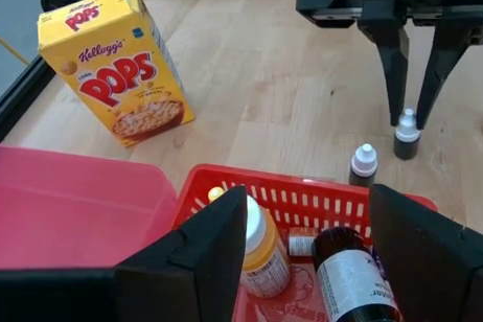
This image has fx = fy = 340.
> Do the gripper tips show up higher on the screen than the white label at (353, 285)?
yes
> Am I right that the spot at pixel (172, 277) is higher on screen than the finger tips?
no
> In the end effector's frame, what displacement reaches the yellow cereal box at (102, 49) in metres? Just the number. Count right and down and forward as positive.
(-0.133, -0.032, 0.149)
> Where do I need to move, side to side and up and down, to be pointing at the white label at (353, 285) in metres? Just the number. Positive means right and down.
(0.030, 0.074)
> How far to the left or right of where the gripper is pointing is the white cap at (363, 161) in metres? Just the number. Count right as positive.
0.049
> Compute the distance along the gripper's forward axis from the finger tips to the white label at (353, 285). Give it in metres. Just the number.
0.039
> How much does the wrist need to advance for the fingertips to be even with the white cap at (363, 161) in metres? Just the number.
0.113
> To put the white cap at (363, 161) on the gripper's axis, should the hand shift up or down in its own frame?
down
